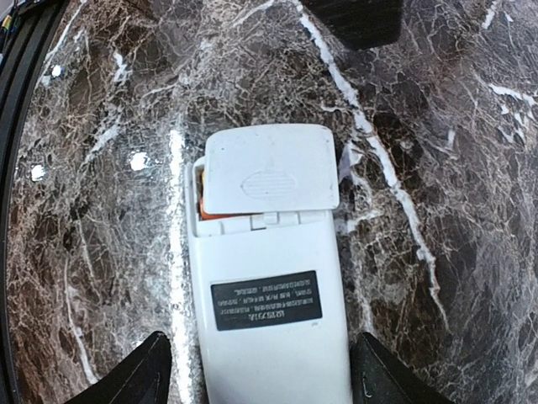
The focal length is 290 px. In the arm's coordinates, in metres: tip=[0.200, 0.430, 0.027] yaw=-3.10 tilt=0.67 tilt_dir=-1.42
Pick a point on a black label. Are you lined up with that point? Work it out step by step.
Black label: at (284, 299)
Where the gripper would land if lowered vertically: (262, 349)
Error right in the image ≈ 0.008 m
Error up in the image ≈ 0.019 m
Image right, in the arm's axes = (cos(yaw), sin(yaw)) = (cos(-3.10), sin(-3.10)) = (-0.999, -0.042)
Image up, in the arm's axes = (-sin(yaw), cos(yaw)) = (0.042, -0.999)
Move = error right × image right + error up × image up = 0.008 × (-0.999, -0.042) + 0.019 × (0.042, -0.999) = (-0.007, -0.019) m
Goal = tip + move = (0.200, 0.430) + (-0.007, -0.019) = (0.193, 0.411) m
Distance to move = √((-0.007)² + (-0.019)²) = 0.02025 m
Lined up (within 0.02 m)? 0.02025 ≥ 0.02, so no
